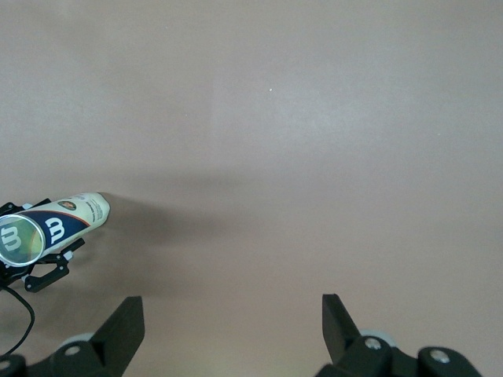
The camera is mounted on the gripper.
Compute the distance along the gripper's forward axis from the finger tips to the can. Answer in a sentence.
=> Projected onto the approach axis, the distance from the fingertips to the can comes to 29.2 centimetres.
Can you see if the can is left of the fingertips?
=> yes
